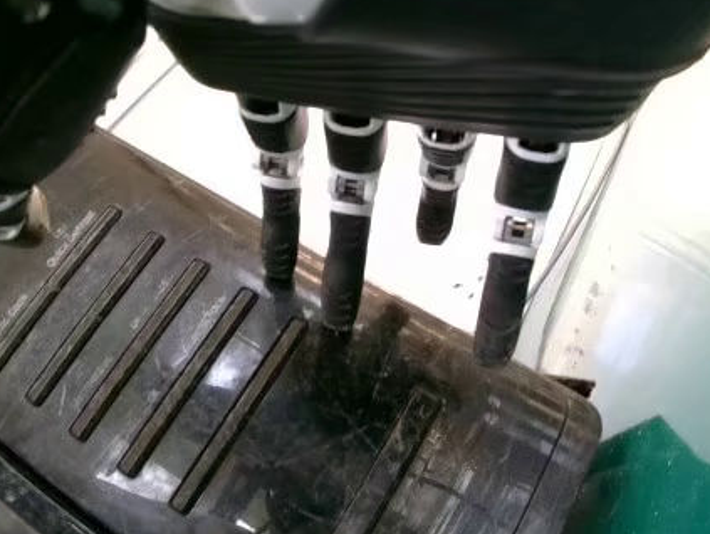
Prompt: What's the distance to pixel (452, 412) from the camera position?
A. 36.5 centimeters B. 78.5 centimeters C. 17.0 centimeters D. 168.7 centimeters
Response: C. 17.0 centimeters

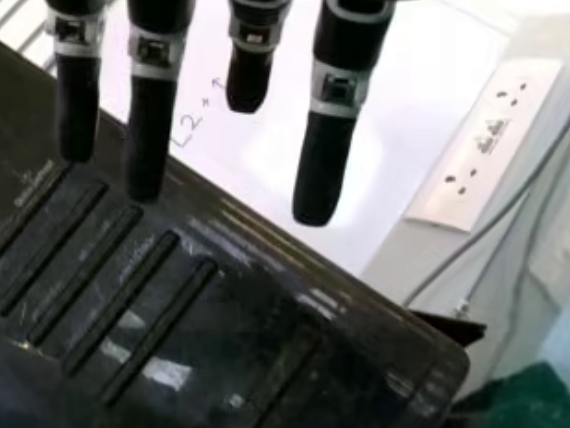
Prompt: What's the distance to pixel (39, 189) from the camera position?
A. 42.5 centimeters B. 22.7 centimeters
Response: B. 22.7 centimeters

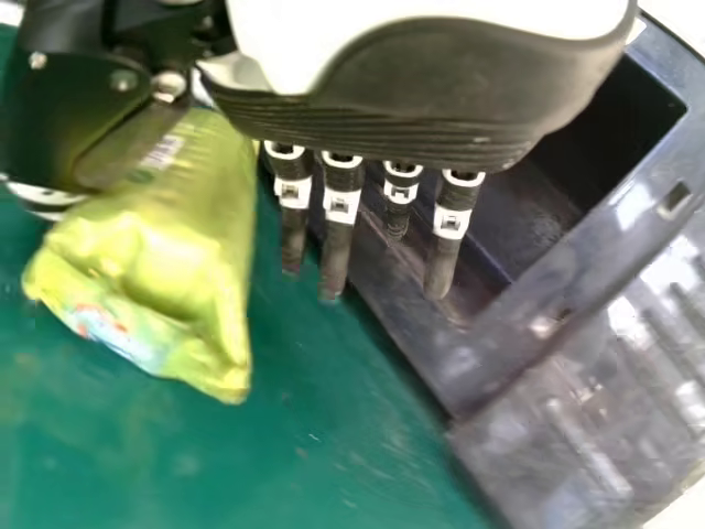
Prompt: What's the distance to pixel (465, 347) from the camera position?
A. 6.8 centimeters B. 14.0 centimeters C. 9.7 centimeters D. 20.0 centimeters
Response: D. 20.0 centimeters

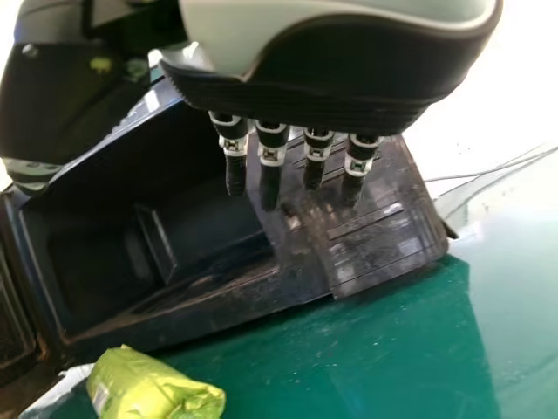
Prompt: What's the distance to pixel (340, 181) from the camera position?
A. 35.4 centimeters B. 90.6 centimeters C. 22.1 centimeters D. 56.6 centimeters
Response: C. 22.1 centimeters

